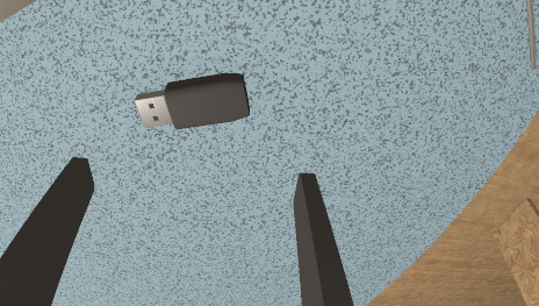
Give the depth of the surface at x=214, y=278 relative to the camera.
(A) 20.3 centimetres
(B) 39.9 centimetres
A
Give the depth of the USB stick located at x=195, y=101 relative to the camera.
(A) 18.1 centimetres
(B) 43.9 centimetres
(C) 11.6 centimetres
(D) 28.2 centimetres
C
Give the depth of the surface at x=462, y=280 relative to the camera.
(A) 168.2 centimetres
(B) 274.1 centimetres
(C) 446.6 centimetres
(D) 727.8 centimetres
A
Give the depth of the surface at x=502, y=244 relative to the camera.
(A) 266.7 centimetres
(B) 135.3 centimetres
B
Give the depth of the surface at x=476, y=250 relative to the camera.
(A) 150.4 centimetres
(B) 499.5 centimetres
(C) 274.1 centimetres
A
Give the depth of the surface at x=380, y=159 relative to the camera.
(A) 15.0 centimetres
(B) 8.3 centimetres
A
